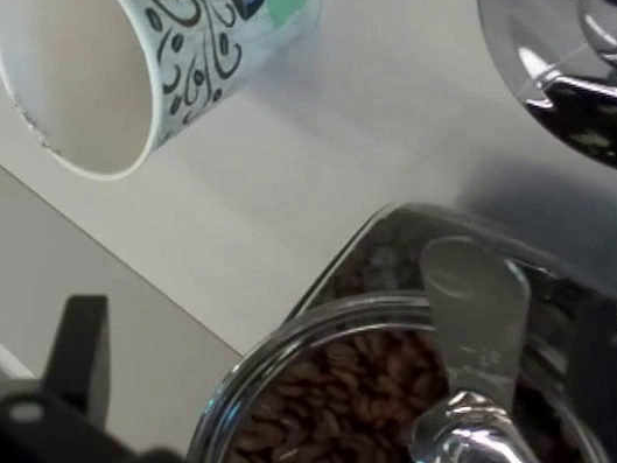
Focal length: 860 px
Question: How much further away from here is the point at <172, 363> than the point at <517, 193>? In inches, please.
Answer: 5.5 inches.

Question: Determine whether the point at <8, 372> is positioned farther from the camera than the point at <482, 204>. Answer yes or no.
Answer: Yes.

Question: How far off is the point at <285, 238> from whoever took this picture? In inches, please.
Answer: 17.5 inches.

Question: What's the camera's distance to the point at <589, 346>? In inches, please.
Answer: 6.3 inches.

